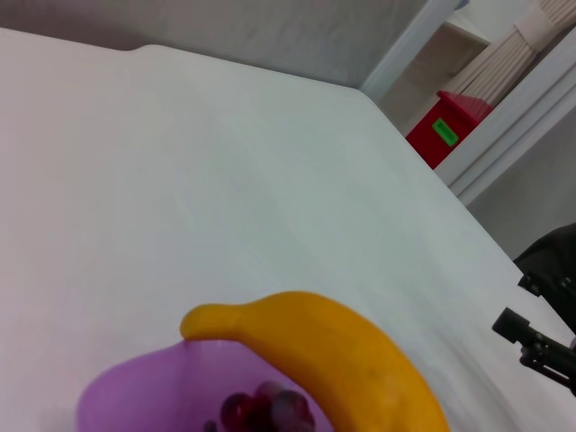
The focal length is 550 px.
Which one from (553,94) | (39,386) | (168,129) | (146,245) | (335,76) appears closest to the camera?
(39,386)

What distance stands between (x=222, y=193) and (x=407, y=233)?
0.722 feet

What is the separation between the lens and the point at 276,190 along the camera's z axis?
0.470m

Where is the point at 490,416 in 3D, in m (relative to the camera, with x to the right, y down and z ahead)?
(0.157, 0.149, 0.417)

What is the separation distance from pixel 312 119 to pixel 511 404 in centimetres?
34.7

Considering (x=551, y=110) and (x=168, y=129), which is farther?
(x=551, y=110)

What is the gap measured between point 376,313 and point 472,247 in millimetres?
241

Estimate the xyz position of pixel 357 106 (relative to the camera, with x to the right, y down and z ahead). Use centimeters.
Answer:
(10.0, -14.8, 72.7)

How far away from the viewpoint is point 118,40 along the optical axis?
0.513m

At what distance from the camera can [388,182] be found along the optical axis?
2.016 ft

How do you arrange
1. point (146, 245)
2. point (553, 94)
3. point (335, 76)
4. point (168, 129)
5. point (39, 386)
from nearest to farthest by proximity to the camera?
point (39, 386), point (146, 245), point (168, 129), point (335, 76), point (553, 94)

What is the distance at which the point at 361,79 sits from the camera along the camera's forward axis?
0.775 m

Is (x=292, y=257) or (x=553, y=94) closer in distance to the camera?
(x=292, y=257)

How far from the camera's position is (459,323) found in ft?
1.599

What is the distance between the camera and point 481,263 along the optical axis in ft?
1.982

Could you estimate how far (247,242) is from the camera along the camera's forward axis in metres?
0.396

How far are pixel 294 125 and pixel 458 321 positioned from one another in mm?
255

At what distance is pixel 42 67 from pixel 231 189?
0.159 m

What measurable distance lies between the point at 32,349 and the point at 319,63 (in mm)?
531

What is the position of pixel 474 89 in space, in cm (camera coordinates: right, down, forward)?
(65.6, -44.0, 188.3)

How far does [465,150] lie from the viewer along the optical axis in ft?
5.608

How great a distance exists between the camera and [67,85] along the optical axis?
0.394 metres

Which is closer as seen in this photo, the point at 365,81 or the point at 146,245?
the point at 146,245
